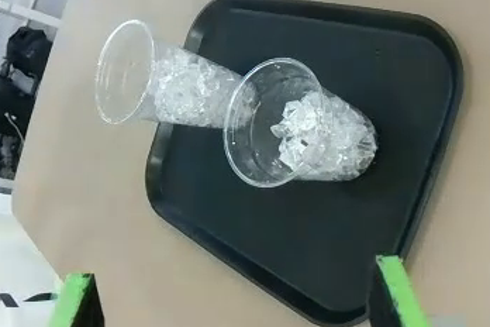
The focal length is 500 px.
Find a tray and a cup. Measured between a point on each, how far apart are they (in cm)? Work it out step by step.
Tray: pixel (303, 238), depth ≈ 43.2 cm
Cup: pixel (290, 131), depth ≈ 38.6 cm
Offset in the image plane ≈ 9.8 cm
Depth offset = 43.2 - 38.6 = 4.6 cm
Total distance = sqrt(offset in the image plane^2 + depth offset^2) = sqrt(9.8^2 + 4.6^2) = 10.8 cm
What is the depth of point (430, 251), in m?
0.34
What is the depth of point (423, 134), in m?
0.36
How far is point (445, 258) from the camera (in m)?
0.33
